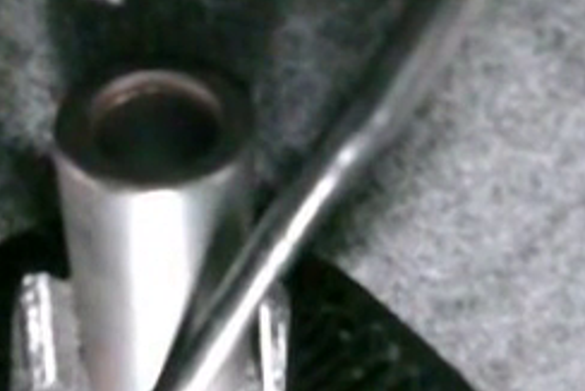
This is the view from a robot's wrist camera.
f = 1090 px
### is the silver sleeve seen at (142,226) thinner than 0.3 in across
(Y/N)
N

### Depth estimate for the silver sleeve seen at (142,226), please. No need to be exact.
4 in

